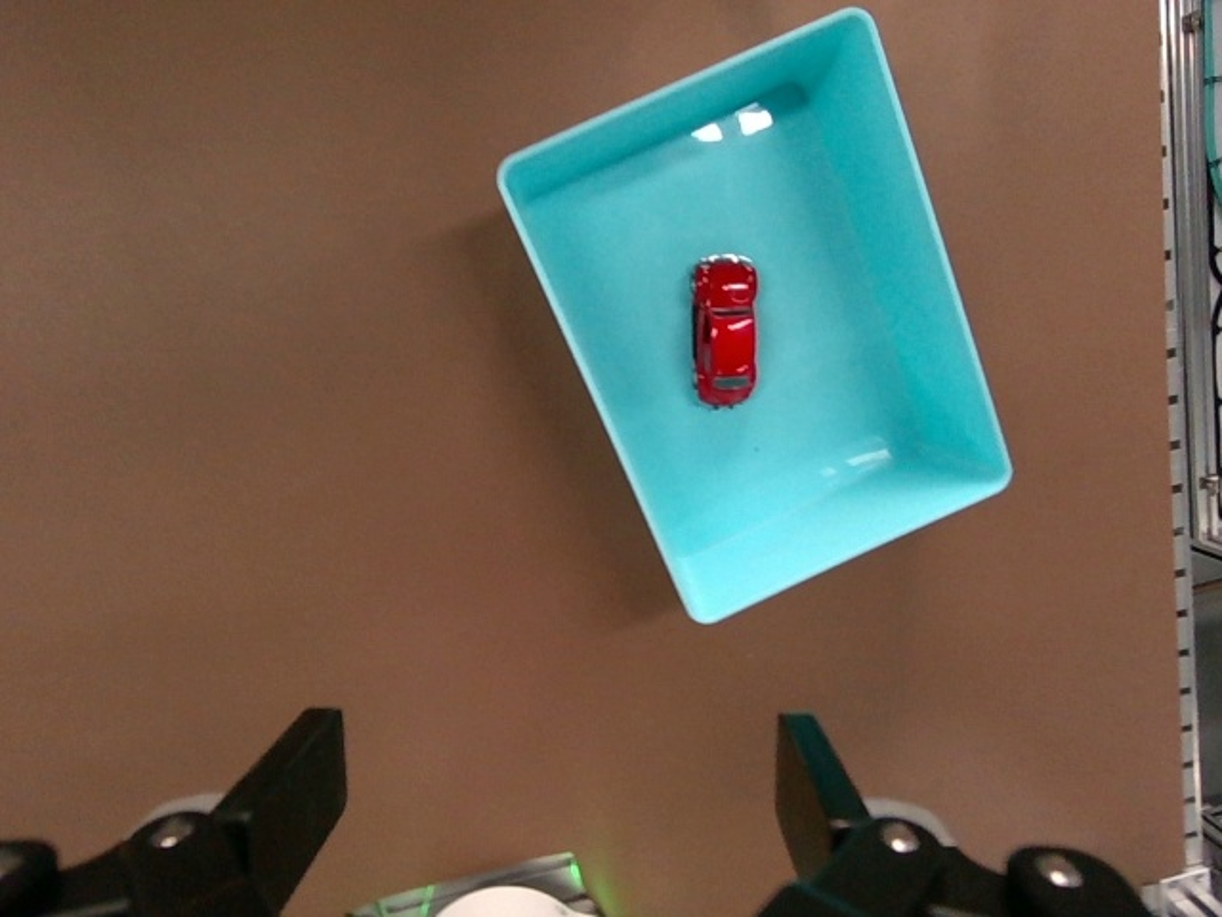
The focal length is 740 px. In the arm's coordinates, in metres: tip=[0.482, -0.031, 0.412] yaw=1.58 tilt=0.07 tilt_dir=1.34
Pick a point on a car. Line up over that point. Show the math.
Car: at (728, 362)
Going straight down, the gripper lands at: (561, 475)
Gap right in the image ≈ 0.109 m
Gap up in the image ≈ 0.080 m
Image right, in the arm's axes = (cos(yaw), sin(yaw)) = (cos(1.58), sin(1.58)) = (-0.009, 1.000)
Image up, in the arm's axes = (-sin(yaw), cos(yaw)) = (-1.000, -0.009)
Move = gap right × image right + gap up × image up = 0.109 × (-0.009, 1.000) + 0.080 × (-1.000, -0.009) = (-0.081, 0.108) m
New position = tip + move = (0.482, -0.031) + (-0.081, 0.108) = (0.401, 0.077) m
Length of the move = √((-0.081)² + 0.108²) = 0.135 m
Already lined up (within 0.02 m)? 0.135 ≥ 0.02, so no
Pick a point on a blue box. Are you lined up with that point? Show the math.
Blue box: at (774, 157)
Going straight down, the gripper lands at: (561, 475)
Gap right in the image ≈ 0.146 m
Gap up in the image ≈ 0.215 m
Image right, in the arm's axes = (cos(yaw), sin(yaw)) = (cos(1.58), sin(1.58)) = (-0.009, 1.000)
Image up, in the arm's axes = (-sin(yaw), cos(yaw)) = (-1.000, -0.009)
Move = gap right × image right + gap up × image up = 0.146 × (-0.009, 1.000) + 0.215 × (-1.000, -0.009) = (-0.216, 0.144) m
New position = tip + move = (0.482, -0.031) + (-0.216, 0.144) = (0.266, 0.113) m
Length of the move = √((-0.216)² + 0.144²) = 0.260 m
Lined up (within 0.02 m)? 0.260 ≥ 0.02, so no
